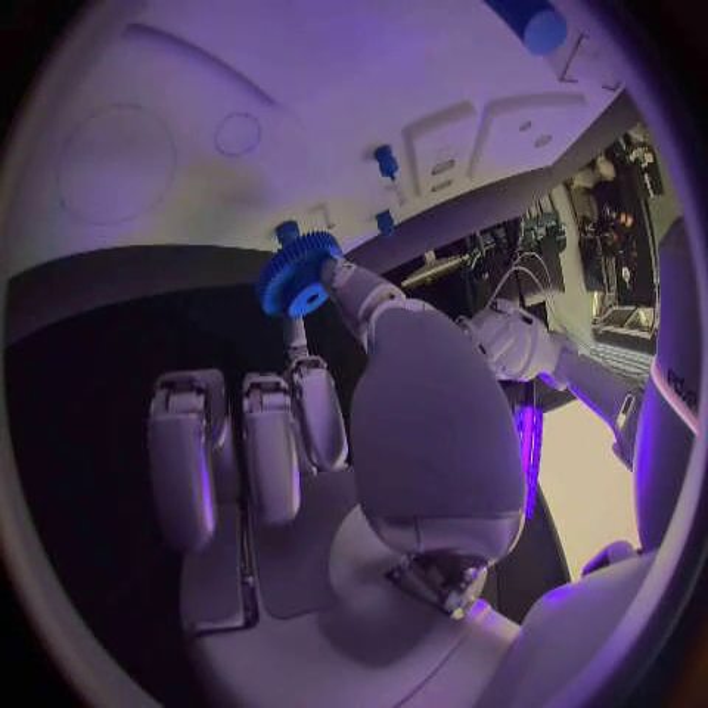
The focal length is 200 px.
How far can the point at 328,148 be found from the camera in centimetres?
10.0

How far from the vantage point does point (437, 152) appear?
12.0 centimetres

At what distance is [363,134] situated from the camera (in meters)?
0.10

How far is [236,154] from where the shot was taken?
0.07 metres

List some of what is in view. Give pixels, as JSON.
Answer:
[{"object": "gear", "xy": [300, 276]}]

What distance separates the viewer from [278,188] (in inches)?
4.60

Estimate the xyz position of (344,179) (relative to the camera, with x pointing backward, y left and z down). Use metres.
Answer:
(-0.138, 0.003, -0.113)

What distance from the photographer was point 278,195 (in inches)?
4.90

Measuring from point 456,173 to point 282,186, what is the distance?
0.17 metres

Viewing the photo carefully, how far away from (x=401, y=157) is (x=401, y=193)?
0.06 metres

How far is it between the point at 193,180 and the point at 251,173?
35 mm

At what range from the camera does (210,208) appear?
0.327ft

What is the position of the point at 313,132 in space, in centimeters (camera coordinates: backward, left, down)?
(-8.4, 1.9, -10.0)

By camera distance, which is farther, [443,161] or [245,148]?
[443,161]

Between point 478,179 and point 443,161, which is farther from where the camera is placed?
point 478,179

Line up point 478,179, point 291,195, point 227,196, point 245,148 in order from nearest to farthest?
point 245,148
point 227,196
point 291,195
point 478,179

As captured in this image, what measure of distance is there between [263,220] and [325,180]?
0.06m

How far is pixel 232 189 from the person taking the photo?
97mm
